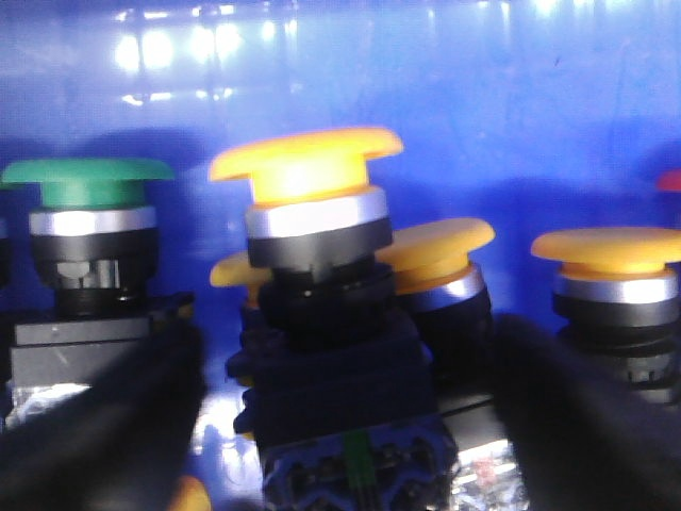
Estimate how far the spot at pixel (635,166) lies from the spot at pixel (354,212) in the physical scene. Give it in inches. Answer: 4.1 inches
Estimate how far the spot at pixel (106,276) lies from the spot at pixel (32,34) in the physical scene. Give it in inches. Answer: 3.2 inches
Estimate how far the spot at pixel (98,466) lies from the spot at pixel (34,380) in the physical scene. Give it in inches. Answer: 2.7 inches
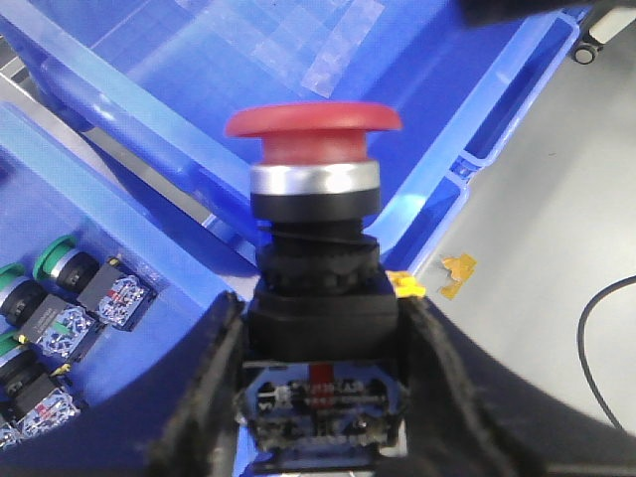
Estimate how far the spot at pixel (484,151) lies from the spot at pixel (121,440) in the physical scene. Give it in inches. Answer: 38.9 inches
Estimate how far the spot at pixel (620,110) lies from the spot at pixel (308,36) in the physical scene. Give it in inches. Answer: 52.3 inches
Estimate how far the spot at pixel (461,455) lies from the spot at pixel (164,348) in the physical scene. Give it in inches. Answer: 12.6 inches
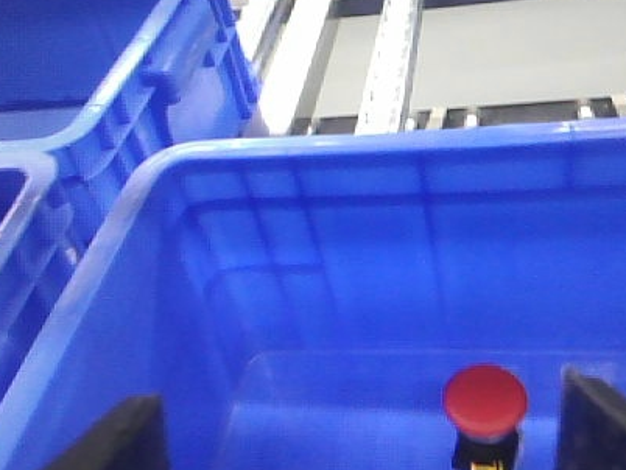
Estimate how far the spot at pixel (11,352) lies from the spot at pixel (112,248) in the physical scene. Give it in inches. Answer: 2.6 inches
Estimate how far the spot at pixel (245,243) lies from the spot at pixel (277,458) in the physical scene. Give it in inches. Answer: 4.9 inches
Estimate how far the spot at pixel (432,408) lies from the spot at pixel (265,405) in the physical scene. Give it in inches. Answer: 4.0 inches
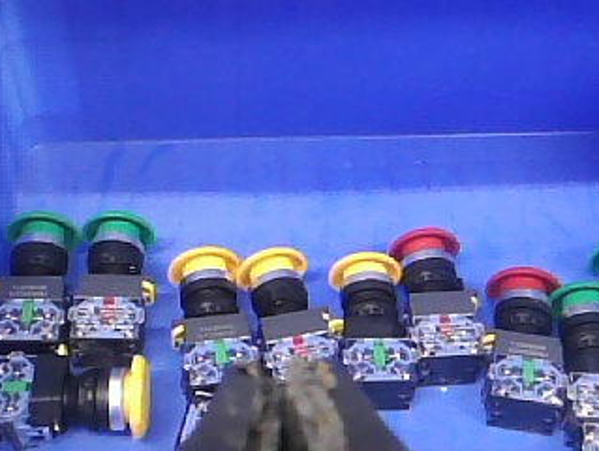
Estimate how far the spot at pixel (466,47) lies from the spot at pixel (412,391) in the physical scene. Give it in inches. Answer: 8.1 inches
Estimate how far the spot at pixel (181,145) lies from the spot at pixel (59,29) in the physical scene. Give it in inches. Answer: 4.2 inches
Estimate how far the spot at pixel (383,31) lies from the spot at pixel (299,421) in the physical scene. Give it in inches. Answer: 17.1 inches
